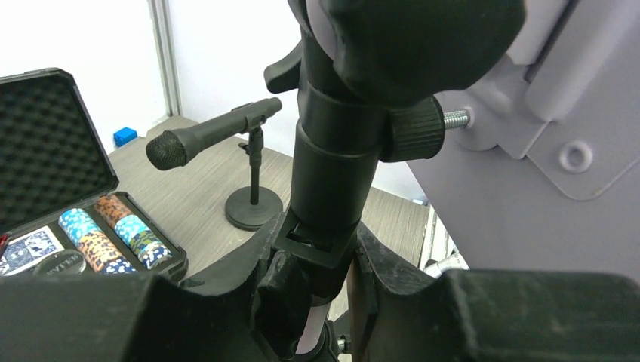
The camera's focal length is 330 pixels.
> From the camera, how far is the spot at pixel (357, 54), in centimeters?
6.1cm or so.
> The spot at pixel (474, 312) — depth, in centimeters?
3.5cm, roughly.
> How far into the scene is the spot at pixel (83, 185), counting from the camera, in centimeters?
Roughly 55.2cm.
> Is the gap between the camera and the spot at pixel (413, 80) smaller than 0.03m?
No
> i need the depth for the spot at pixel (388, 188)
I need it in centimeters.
80.1cm.
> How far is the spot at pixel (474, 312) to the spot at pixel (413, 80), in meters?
0.043m
